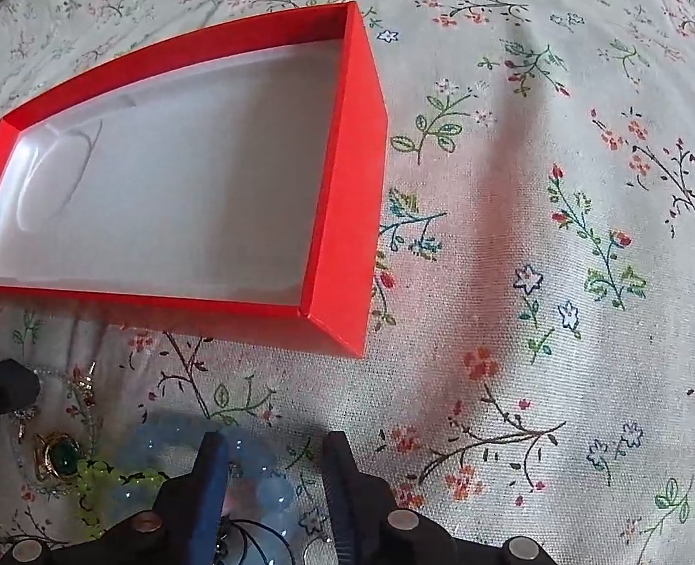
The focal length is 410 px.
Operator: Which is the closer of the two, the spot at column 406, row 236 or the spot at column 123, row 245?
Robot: spot at column 123, row 245
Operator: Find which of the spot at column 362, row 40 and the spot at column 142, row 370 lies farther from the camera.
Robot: spot at column 142, row 370
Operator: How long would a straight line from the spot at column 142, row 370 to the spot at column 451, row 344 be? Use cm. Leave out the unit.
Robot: 11.2
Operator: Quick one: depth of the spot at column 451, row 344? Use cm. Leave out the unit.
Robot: 12.3
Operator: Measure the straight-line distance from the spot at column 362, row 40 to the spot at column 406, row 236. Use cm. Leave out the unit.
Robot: 6.7
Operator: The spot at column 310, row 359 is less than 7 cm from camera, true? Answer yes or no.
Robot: No
